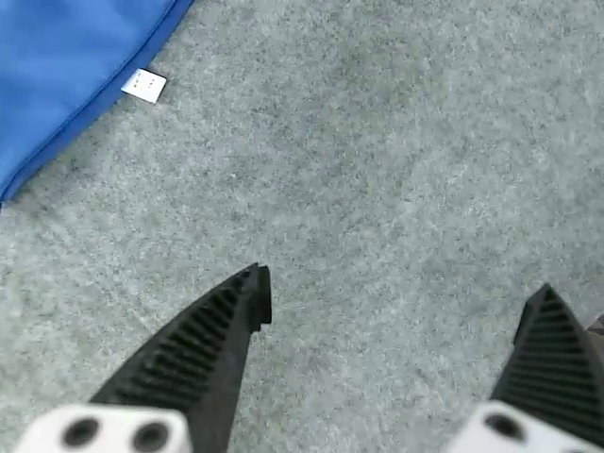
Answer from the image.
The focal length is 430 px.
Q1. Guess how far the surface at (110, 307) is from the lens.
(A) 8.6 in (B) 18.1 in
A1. (A)

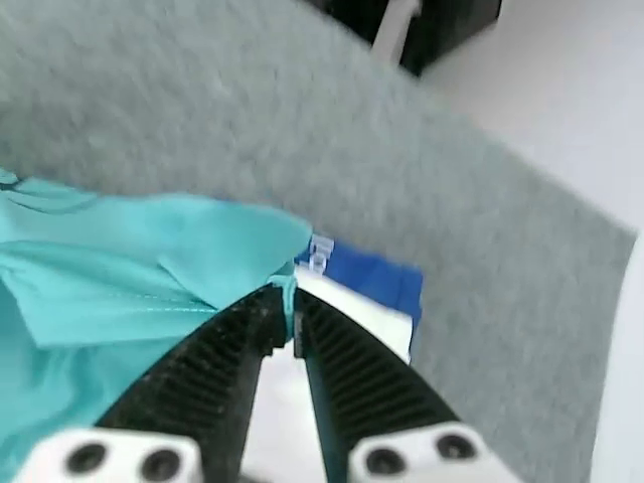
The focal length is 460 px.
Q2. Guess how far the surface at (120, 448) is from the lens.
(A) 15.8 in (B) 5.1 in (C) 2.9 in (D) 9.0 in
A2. (C)

